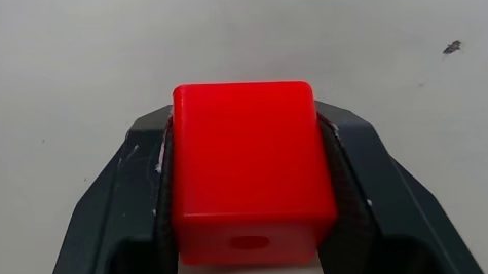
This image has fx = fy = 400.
Q1. the red block @ (253, 198), width
Use inches.
A1. Around 1.1 inches across.

Q2. What's the depth of the red block @ (253, 198) in this frame in inches?
A2. 2.7 inches or so.

